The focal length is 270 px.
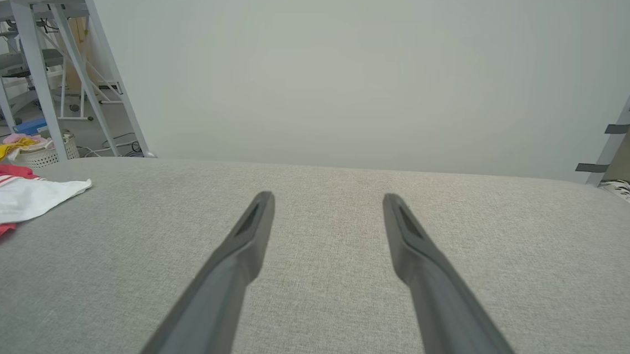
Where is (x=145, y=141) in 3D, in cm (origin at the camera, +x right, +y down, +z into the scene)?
(-51.6, -10.8, 82.6)

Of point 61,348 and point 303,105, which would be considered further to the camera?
point 303,105

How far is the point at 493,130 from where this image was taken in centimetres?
58.2

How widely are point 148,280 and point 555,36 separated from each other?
73.0cm

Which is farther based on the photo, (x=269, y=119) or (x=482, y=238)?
(x=269, y=119)

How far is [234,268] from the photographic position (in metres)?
0.075

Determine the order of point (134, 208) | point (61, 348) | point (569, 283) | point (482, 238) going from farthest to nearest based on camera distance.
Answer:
point (134, 208)
point (482, 238)
point (569, 283)
point (61, 348)

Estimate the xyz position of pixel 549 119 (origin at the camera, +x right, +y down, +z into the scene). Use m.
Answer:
(0.488, -0.119, 0.545)

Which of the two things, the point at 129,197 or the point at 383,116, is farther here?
the point at 383,116

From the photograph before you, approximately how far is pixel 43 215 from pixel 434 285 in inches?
19.85

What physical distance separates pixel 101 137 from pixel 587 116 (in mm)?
2263

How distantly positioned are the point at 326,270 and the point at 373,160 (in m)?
0.464

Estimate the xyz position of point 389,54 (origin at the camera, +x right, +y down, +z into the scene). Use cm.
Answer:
(15.2, -25.1, 55.2)

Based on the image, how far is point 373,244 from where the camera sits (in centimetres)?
29.0

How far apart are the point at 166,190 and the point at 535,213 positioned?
1.648 ft

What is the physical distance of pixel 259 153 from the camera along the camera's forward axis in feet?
2.473

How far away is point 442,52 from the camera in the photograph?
527mm

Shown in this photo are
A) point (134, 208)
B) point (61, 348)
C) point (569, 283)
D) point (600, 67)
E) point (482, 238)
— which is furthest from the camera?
point (600, 67)

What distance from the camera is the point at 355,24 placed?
536 mm

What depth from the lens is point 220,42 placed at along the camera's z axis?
24.24 inches

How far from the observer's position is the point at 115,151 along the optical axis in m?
1.410

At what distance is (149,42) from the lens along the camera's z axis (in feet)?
2.149

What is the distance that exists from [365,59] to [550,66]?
0.353 meters
